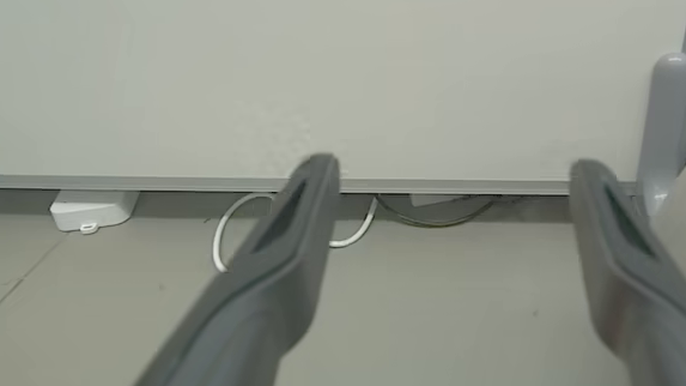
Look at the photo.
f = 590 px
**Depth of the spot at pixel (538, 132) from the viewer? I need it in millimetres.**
631

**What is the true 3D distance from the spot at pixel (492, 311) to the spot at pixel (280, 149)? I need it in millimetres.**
308

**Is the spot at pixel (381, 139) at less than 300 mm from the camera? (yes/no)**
No

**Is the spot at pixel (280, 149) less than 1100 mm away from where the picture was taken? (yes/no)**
Yes

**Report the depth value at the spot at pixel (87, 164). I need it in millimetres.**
801

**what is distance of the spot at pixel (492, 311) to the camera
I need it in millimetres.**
635

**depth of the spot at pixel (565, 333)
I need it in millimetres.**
595

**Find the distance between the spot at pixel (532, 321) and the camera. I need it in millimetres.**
615

